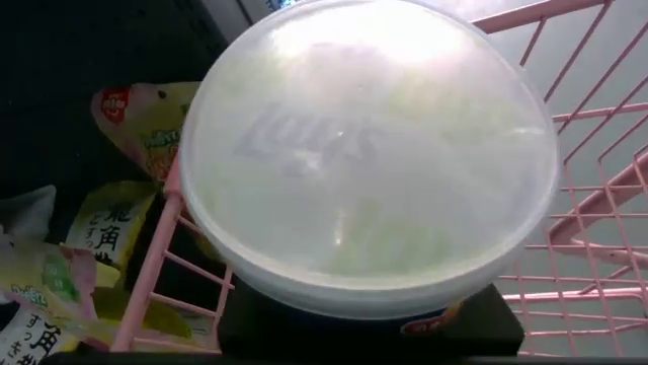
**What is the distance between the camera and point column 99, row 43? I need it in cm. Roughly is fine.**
around 28 cm

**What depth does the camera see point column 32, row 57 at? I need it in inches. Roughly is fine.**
around 12 in

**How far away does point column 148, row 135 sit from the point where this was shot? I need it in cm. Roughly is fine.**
around 30 cm

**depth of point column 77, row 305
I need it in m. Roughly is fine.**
around 0.21 m

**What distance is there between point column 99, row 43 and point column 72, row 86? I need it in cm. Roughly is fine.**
around 8 cm

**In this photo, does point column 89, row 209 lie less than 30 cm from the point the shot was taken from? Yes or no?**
no

